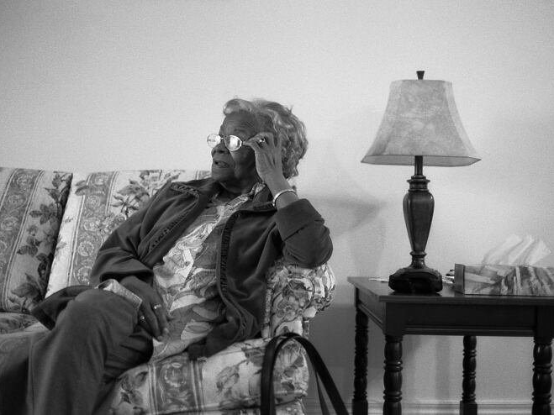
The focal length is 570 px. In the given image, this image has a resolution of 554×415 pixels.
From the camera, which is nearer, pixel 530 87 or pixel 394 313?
pixel 394 313

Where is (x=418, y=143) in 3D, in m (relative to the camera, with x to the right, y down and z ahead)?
(0.45, -0.21, 1.80)

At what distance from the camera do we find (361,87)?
7.87 ft

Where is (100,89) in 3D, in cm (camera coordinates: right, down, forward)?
(-77, -52, 248)

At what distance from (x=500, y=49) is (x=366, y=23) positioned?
1.88 feet

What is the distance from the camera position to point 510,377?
7.81ft

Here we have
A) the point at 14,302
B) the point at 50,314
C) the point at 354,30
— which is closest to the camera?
the point at 50,314

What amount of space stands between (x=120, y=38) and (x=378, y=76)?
44.5 inches

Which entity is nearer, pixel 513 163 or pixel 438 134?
pixel 438 134

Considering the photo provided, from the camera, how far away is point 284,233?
160 centimetres

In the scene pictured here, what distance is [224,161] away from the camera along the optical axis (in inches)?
72.3

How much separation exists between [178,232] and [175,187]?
205 mm

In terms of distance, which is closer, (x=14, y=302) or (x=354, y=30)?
(x=14, y=302)

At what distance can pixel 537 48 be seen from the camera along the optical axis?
237 centimetres

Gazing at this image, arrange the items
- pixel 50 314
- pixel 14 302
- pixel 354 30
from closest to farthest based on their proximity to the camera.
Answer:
pixel 50 314, pixel 14 302, pixel 354 30

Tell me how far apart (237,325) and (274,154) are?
21.9 inches

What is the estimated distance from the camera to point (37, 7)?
2.50m

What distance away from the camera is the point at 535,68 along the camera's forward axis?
7.77ft

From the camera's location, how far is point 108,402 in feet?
4.63

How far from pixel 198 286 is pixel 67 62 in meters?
1.39

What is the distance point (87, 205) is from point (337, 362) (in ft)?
3.96

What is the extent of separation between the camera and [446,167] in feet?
7.80

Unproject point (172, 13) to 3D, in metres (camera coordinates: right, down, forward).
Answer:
(-0.45, -0.84, 2.45)
